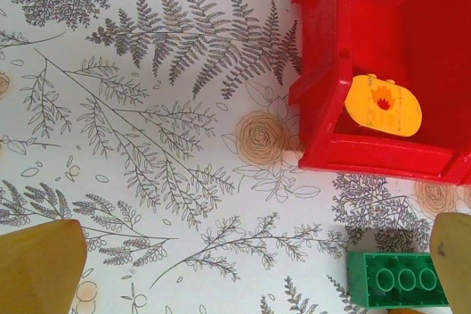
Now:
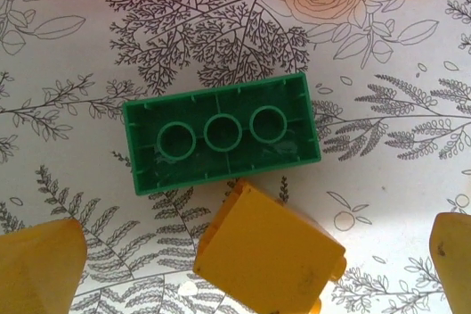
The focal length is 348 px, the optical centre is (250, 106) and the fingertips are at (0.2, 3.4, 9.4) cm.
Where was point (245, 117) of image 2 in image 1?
[417, 272]
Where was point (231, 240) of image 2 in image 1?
out of view
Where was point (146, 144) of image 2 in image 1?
[368, 278]
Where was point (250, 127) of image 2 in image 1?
[419, 279]
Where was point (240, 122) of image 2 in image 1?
[415, 275]
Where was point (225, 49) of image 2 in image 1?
[389, 224]
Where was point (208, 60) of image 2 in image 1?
[380, 229]
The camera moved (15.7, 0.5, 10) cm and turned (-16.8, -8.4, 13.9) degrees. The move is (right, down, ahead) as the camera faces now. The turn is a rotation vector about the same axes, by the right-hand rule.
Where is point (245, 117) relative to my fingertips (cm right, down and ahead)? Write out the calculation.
In image 1: (417, 272)
Lens distortion: small
Without the rotation = (417, 272) rotated by (16.8, 8.4, -13.9) degrees = (493, 119)
Parallax in x = 493 - 245 = 248 px
Pixels from centre = 493 - 250 = 243 px
Depth = (focal length · move right - pixels from centre · move ahead) / parallax = (348 · 15.7 - 243 · 10) / 248 = (5463.6 - 2430) / 248 = 3033.6 / 248 = 12.2 cm
Right of the camera = (x - centre x) · depth / focal length = (245 - 250) · 12.2 / 348 = -0.2 cm
Down from the camera = (y - centre y) · depth / focal length = (117 - 106) · 12.2 / 348 = 0.4 cm
Offset = (right, down, depth) - fingertips = (-0.2, 0.4, 12.2) - (0.2, 3.4, 9.4) = (-0.4, -3.0, 2.8) cm
Is that point where the fingertips would close? no
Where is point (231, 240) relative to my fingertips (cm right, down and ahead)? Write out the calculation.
In image 1: out of view, so can't triangulate
Depth by eye ≈ 10.8 cm
Right of the camera = (x - centre x) · depth / focal length = (231 - 250) · 10.8 / 348 = -0.6 cm
Down from the camera = (y - centre y) · depth / focal length = (240 - 106) · 10.8 / 348 = 4.2 cm
Offset = (right, down, depth) - fingertips = (-0.6, 4.2, 10.8) - (0.2, 3.4, 9.4) = (-0.8, 0.8, 1.4) cm
Is that point where the fingertips would close? maybe
